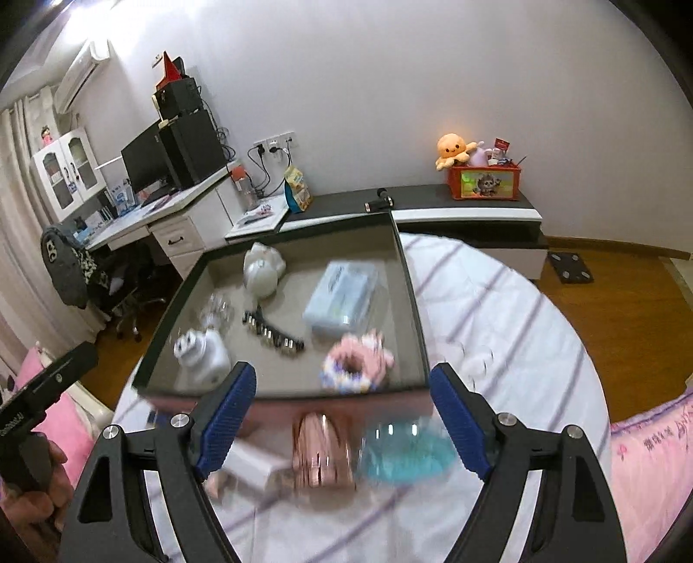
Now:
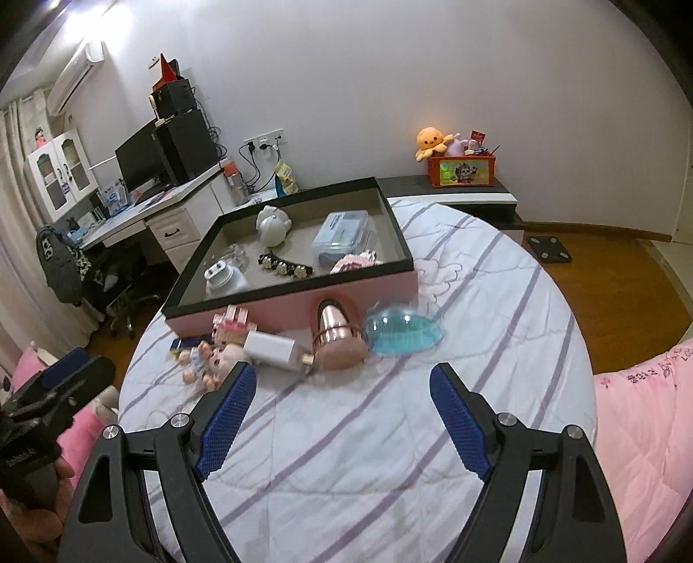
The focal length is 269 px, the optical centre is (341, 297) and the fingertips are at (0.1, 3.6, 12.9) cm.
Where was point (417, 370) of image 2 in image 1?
[416, 506]
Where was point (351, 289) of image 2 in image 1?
[347, 404]
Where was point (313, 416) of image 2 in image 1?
[295, 540]
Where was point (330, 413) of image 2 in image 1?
[313, 539]
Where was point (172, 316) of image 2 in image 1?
[144, 394]
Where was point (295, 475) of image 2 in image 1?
out of view
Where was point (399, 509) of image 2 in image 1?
out of view
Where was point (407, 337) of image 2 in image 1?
[411, 460]
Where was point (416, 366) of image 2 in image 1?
[415, 500]
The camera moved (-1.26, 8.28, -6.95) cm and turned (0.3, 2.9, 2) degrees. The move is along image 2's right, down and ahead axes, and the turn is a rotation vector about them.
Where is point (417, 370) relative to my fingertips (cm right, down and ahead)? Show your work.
Same point in image 1: (416, 506)
Lens distortion: too large to triangulate
Estimated depth ≈ 21.0 cm
Right of the camera ≈ 6.3 cm
Down from the camera ≈ 6.1 cm
Offset = (right, down, depth) - fingertips = (6.3, 6.1, 21.0) - (0.1, 3.6, 12.9) = (6.2, 2.5, 8.1) cm
Between the fingers? no
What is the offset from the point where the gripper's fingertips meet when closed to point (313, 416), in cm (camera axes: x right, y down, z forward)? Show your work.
Same point in image 1: (295, 540)
Lens distortion: too large to triangulate
Estimated depth ≈ 19.9 cm
Right of the camera ≈ -2.2 cm
Down from the camera ≈ 9.6 cm
Offset = (right, down, depth) - fingertips = (-2.2, 9.6, 19.9) - (0.1, 3.6, 12.9) = (-2.3, 6.0, 7.0) cm
Between the fingers? no
